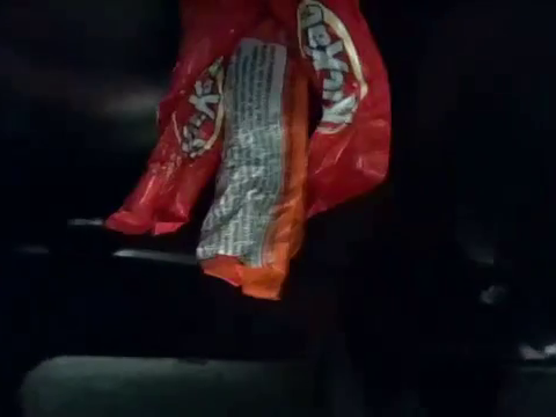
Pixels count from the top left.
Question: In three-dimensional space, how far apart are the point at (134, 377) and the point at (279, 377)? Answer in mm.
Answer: 14 mm

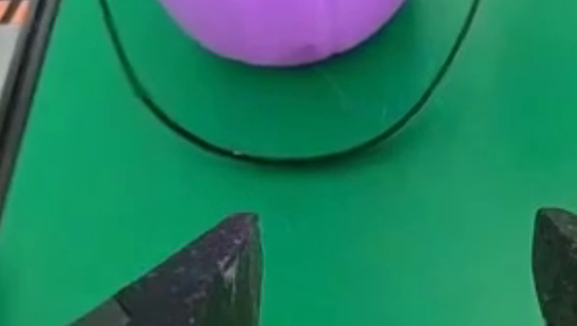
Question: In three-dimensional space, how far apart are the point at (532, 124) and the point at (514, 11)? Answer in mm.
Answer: 71 mm

